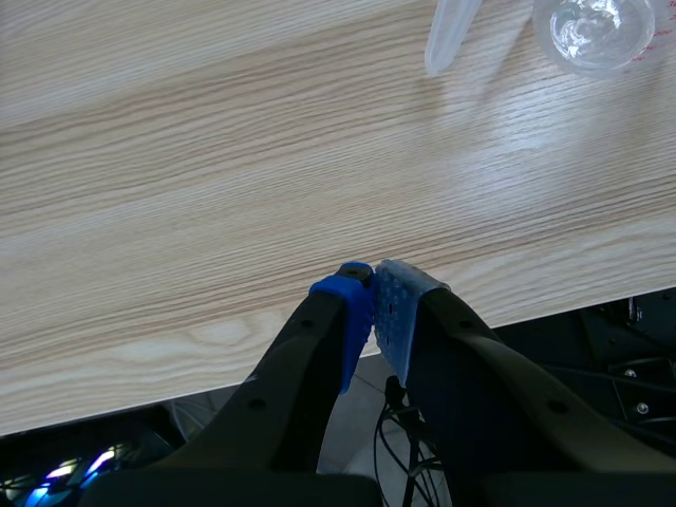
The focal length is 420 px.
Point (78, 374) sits 23.7 cm from the camera.
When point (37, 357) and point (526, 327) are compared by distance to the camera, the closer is point (37, 357).
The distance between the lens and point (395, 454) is 80.5 cm.
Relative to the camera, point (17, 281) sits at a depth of 25.7 cm.
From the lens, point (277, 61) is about 26.0 cm away.
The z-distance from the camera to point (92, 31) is 29.0 cm.
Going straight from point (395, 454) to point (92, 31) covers 79.7 cm.
